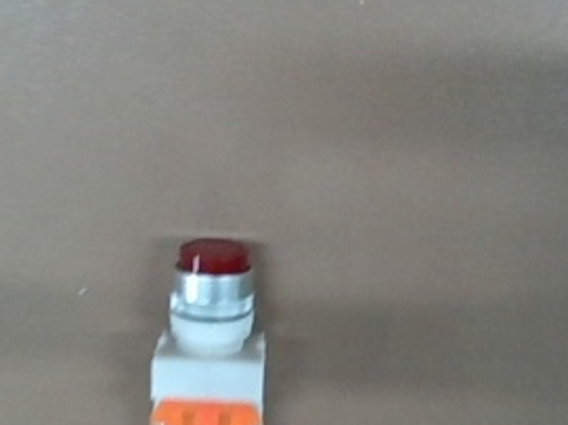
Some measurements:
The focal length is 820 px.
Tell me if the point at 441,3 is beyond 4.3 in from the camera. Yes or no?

yes

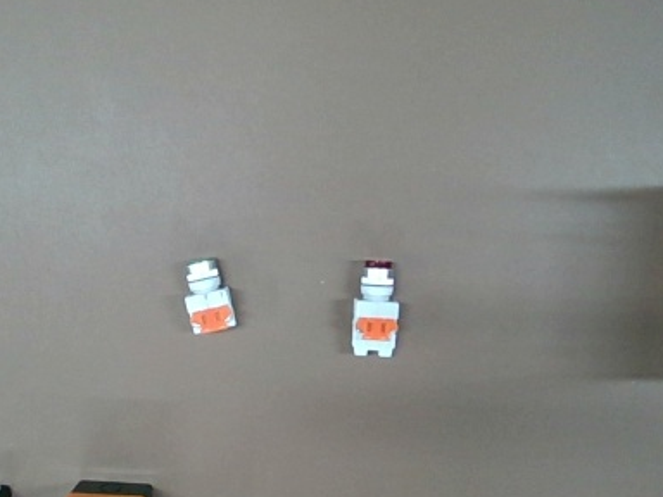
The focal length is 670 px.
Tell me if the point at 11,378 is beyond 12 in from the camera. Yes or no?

yes

